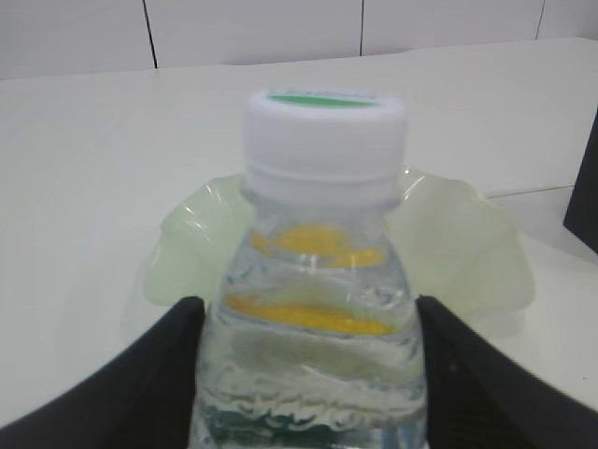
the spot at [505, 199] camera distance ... 0.414 metres
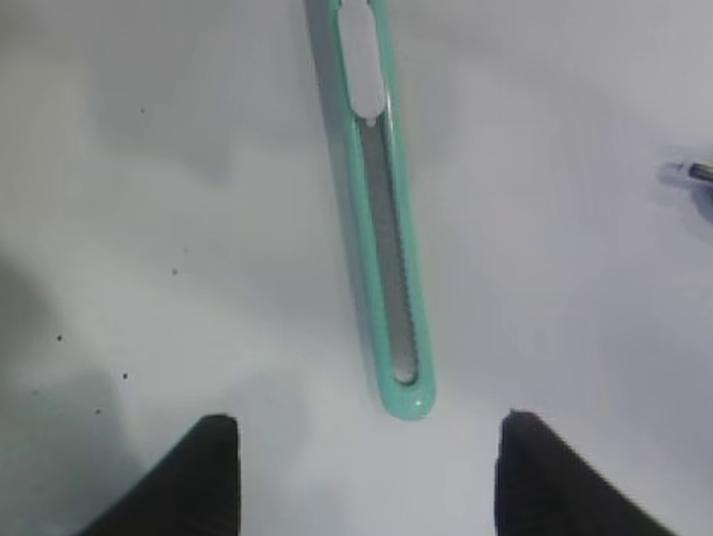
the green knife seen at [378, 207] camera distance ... 0.197 metres
